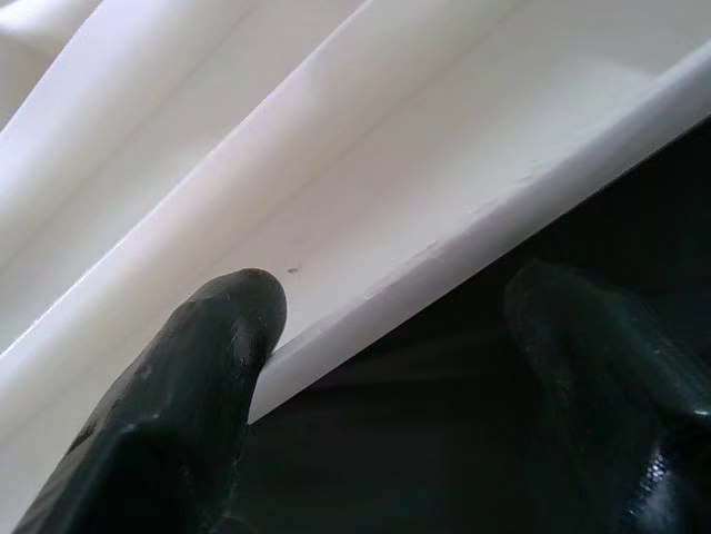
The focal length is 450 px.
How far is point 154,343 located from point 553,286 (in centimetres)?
6.7

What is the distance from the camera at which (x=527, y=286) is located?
85 mm

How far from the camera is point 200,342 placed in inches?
2.55

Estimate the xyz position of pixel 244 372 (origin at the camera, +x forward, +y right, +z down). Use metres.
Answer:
(0.072, -0.018, 0.017)

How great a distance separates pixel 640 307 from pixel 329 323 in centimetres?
5.9

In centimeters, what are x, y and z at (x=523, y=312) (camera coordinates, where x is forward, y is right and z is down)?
(8.7, 3.2, 0.9)

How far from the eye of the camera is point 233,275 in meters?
0.097

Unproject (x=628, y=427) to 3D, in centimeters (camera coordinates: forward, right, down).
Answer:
(6.0, 3.6, 2.2)

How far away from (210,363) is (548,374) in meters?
0.057

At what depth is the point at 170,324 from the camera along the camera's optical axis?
0.244ft

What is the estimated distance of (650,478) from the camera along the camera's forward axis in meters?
0.057

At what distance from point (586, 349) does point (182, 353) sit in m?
0.060

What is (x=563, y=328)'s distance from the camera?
0.250ft

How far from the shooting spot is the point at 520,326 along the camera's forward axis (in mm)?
90

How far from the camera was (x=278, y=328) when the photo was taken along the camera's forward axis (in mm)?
96

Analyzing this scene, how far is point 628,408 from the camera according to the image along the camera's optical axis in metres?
0.060

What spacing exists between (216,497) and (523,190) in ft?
0.239
